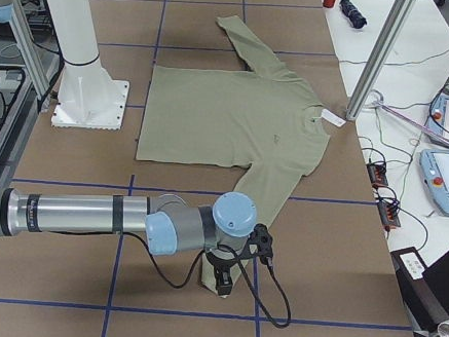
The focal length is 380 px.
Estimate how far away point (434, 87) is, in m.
1.71
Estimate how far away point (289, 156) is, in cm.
132.6
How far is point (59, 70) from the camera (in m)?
1.34
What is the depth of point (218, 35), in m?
1.77
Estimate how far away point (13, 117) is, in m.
2.51
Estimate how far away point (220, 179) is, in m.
1.27
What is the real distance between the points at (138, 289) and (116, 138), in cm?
58.9
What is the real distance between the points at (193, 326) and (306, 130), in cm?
83.4
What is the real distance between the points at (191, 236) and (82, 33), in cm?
86.0
